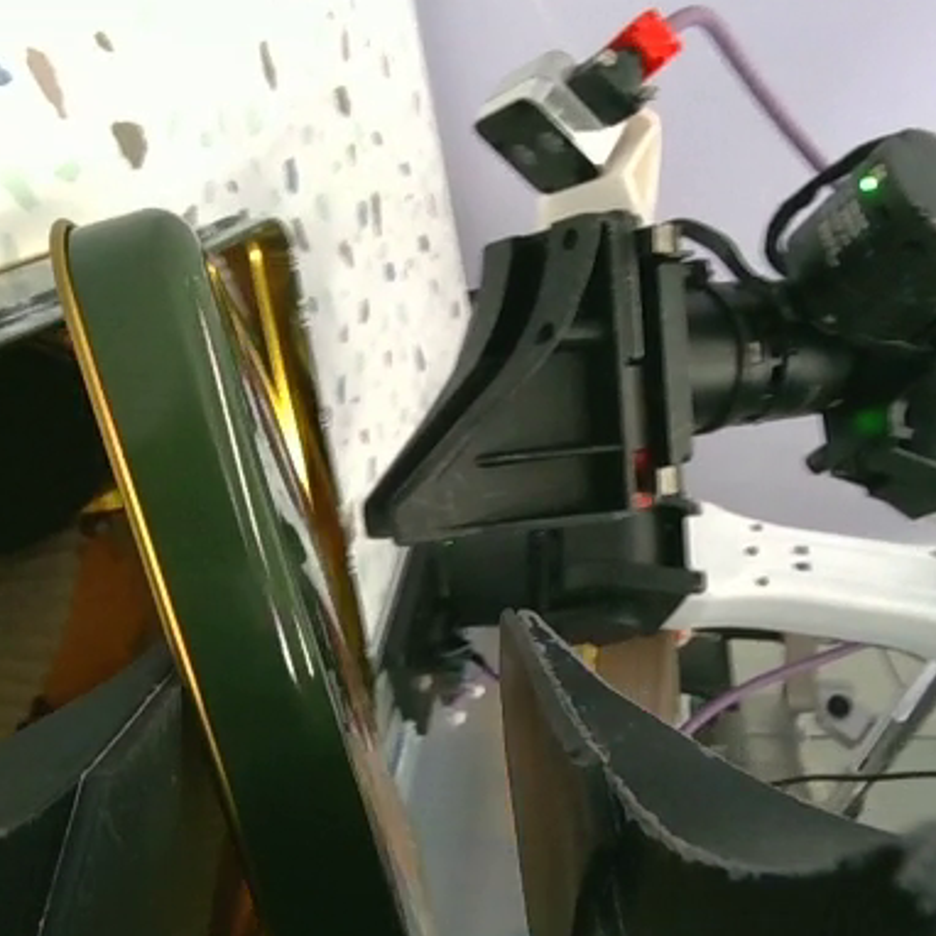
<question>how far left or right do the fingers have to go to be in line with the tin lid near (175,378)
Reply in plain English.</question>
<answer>1.8 centimetres to the left, approximately.</answer>
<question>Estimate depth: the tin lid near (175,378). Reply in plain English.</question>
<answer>Looks like 10.3 centimetres.</answer>
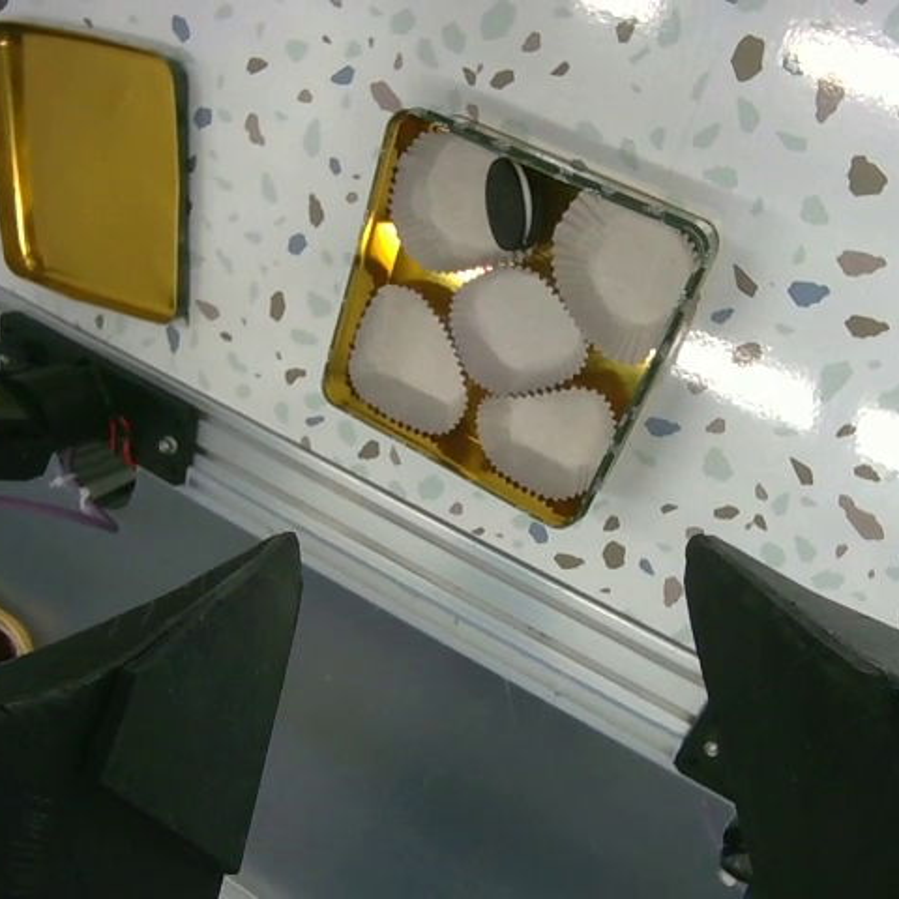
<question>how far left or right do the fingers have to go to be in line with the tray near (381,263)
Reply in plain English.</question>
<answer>6.5 centimetres to the left, approximately.</answer>
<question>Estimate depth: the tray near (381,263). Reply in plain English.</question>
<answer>Looks like 41.8 centimetres.</answer>
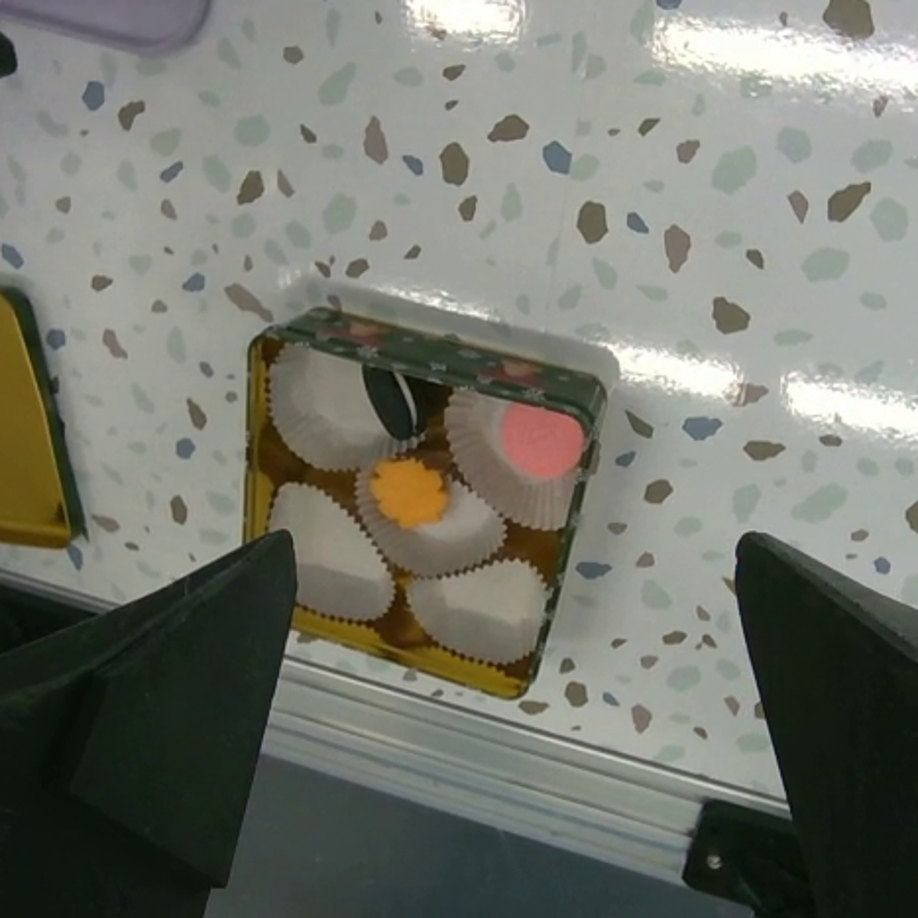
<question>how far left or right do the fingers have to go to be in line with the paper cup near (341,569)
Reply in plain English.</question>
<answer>10.5 centimetres to the left, approximately.</answer>
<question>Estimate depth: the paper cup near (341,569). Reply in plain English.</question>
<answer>Looks like 45.8 centimetres.</answer>
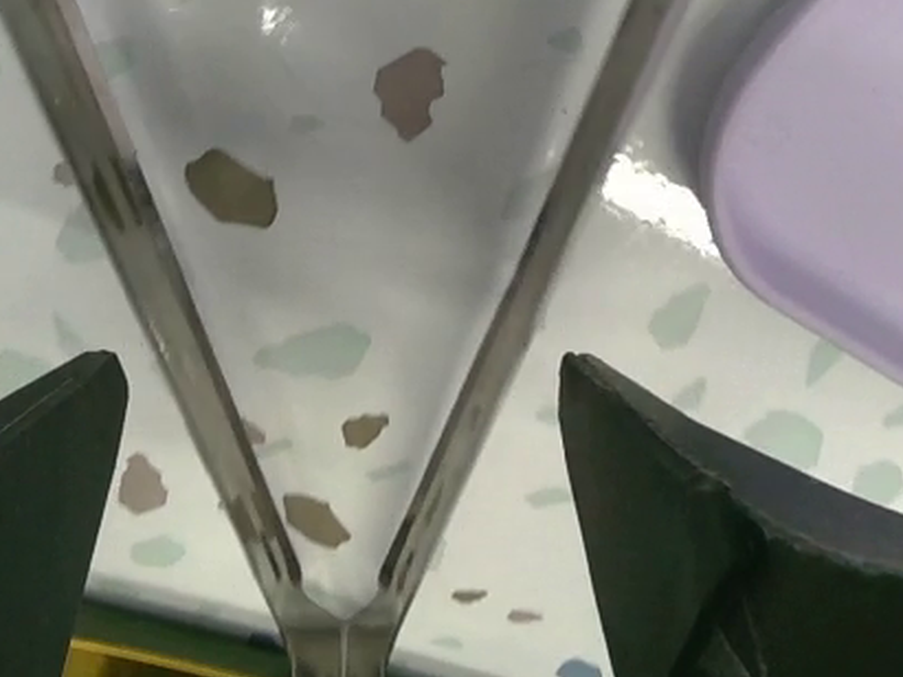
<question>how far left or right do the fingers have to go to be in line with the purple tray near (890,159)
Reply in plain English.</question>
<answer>9.6 centimetres to the right, approximately.</answer>
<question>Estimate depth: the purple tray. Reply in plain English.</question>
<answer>Looks like 14.8 centimetres.</answer>
